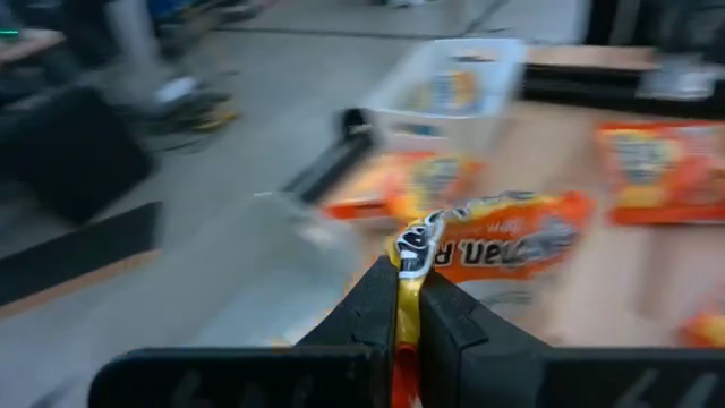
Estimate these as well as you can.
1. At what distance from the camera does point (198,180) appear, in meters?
2.179 meters
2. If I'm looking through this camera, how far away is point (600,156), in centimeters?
39.8 centimeters
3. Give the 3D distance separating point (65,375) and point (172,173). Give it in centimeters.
125.8 centimeters
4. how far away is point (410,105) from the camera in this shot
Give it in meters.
0.483 meters
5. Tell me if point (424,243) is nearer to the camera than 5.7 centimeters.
no
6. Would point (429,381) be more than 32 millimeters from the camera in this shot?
yes
